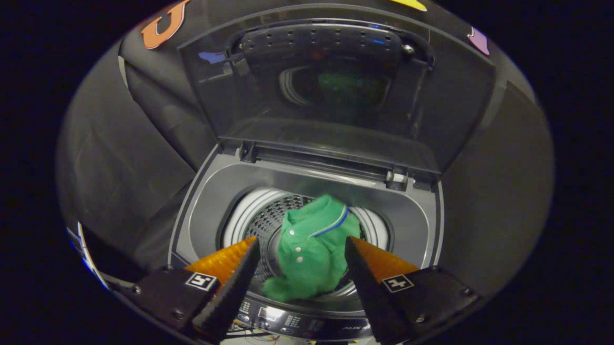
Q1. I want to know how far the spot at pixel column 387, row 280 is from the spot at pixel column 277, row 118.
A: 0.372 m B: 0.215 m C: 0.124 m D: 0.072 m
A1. B

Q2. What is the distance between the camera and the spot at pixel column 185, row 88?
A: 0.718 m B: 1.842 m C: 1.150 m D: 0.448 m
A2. D

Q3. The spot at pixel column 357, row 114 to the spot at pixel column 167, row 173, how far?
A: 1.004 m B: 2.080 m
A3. A

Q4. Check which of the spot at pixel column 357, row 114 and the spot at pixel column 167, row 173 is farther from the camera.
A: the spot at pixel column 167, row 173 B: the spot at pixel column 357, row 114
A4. A

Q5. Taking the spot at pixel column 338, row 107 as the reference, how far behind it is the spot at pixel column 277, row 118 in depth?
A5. 0.027 m

